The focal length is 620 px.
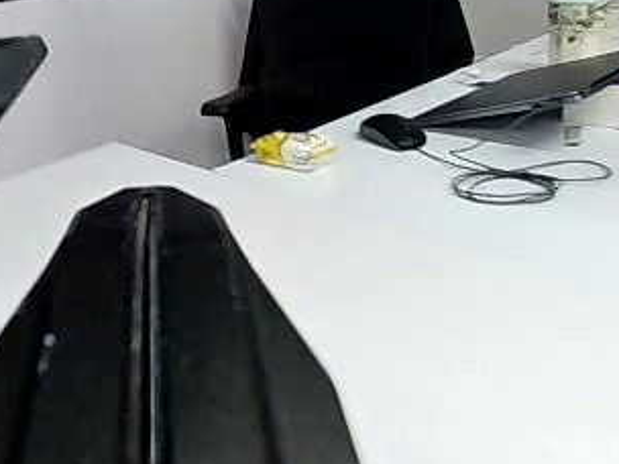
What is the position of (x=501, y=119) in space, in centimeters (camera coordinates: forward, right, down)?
(96.2, 26.8, -16.5)

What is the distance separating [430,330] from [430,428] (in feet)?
0.332

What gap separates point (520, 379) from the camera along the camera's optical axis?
1.530 feet

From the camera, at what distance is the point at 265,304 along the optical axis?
0.070 metres

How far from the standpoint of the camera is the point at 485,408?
0.442 meters

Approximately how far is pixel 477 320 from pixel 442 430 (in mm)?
125

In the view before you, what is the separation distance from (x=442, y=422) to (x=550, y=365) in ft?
0.318

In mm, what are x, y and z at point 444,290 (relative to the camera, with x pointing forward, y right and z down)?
(563, 108, 46)

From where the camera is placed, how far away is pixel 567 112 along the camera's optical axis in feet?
3.084

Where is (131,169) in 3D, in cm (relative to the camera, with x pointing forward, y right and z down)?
(85.3, -25.2, -8.7)

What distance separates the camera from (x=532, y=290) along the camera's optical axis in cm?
56.4

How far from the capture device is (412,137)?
87.1 centimetres

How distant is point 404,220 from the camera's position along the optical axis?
0.684 metres

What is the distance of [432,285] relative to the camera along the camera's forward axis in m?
0.569

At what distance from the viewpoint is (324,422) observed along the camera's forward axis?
64 mm
